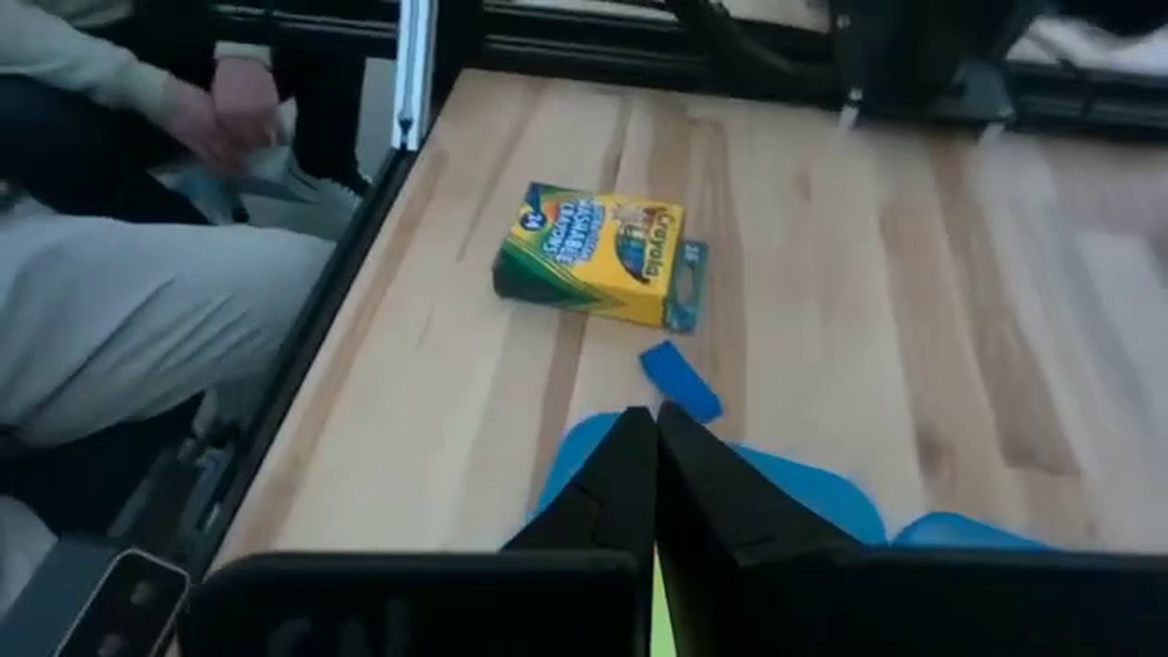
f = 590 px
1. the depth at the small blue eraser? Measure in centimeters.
From where the picture was taken, the small blue eraser is about 32 centimeters away.
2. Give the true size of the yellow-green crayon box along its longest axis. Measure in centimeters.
The longest visible dimension of the yellow-green crayon box is 12 centimeters.
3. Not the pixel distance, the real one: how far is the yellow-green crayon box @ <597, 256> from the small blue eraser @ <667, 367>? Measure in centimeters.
A string stretched from the yellow-green crayon box @ <597, 256> to the small blue eraser @ <667, 367> would measure 7 centimeters.
